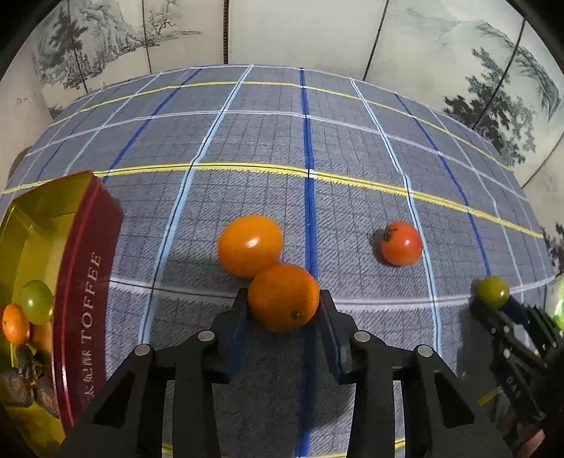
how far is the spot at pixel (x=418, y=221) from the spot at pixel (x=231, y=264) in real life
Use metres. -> approx. 0.167m
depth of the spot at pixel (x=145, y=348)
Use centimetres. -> approx. 6.3cm
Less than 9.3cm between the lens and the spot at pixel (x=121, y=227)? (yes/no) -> no
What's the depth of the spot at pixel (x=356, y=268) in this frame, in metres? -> approx. 0.145m
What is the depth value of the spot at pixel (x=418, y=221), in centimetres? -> approx. 17.3cm
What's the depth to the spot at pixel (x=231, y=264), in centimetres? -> approx. 11.6cm
